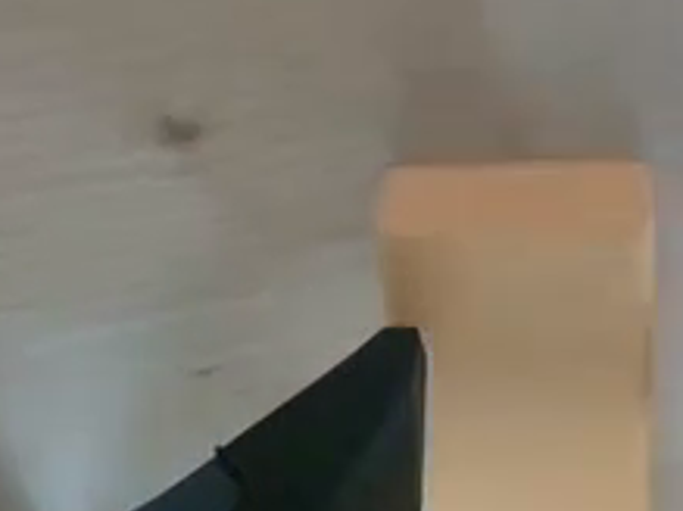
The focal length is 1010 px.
The distance between the lens and the point at (509,76) is 12.2 centimetres.
Along the camera's viewing axis, the point at (17,378) is 17.1 centimetres out.
Looking through the camera, the pale block at (522,372) is about 11.5 centimetres away.
The point at (82,319) sits 16.1 centimetres from the camera.
The camera sees the point at (388,266) at a depth of 11.4 centimetres.
The point at (160,29) appears at a camera distance of 12.6 centimetres.
The pale block at (522,372) lies at a distance from the point at (17,378) of about 9.1 centimetres.
The point at (531,310) appears at a camera distance of 11.2 centimetres.
